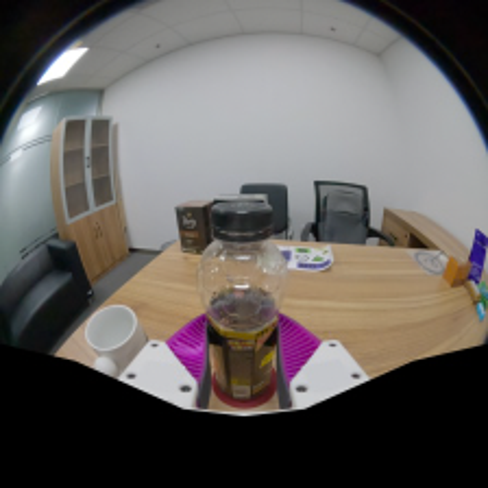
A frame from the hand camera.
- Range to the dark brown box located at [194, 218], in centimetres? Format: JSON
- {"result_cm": 52.8}
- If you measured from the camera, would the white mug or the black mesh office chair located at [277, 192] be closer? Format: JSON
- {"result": "white mug"}
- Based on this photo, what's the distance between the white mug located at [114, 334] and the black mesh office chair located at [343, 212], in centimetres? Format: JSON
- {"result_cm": 125.7}
